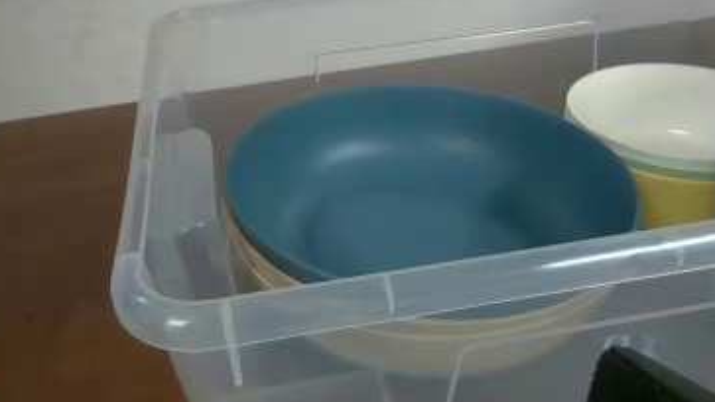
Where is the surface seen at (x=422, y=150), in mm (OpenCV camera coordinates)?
(40, -32, 409)

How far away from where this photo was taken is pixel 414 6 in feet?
1.31

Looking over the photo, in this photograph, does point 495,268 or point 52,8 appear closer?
point 495,268

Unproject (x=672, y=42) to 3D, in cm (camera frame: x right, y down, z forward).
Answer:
(21.5, -11.0, 45.4)

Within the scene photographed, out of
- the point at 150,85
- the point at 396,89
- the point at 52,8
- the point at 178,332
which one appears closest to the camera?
the point at 178,332

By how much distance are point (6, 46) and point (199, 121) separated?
0.26 m

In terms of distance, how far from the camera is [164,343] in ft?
0.53

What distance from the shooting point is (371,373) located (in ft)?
0.66

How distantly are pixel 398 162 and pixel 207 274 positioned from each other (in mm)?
181

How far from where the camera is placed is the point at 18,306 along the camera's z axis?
359 millimetres

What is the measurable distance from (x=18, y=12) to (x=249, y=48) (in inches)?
10.69

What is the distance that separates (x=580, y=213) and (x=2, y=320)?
1.059 feet

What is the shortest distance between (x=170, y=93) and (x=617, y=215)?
0.23 meters

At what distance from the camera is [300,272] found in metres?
0.26

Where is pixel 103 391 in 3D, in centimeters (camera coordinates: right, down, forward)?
(-12.5, 9.3, 30.9)

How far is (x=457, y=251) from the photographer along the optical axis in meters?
0.35

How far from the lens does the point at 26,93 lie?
55.9 centimetres

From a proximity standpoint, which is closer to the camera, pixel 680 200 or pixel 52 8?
pixel 680 200

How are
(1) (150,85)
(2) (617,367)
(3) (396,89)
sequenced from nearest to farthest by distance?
(2) (617,367) → (1) (150,85) → (3) (396,89)

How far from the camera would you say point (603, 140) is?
0.36 meters

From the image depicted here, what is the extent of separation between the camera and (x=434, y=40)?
0.41 m

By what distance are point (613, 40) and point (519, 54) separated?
67mm

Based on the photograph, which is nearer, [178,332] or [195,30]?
[178,332]
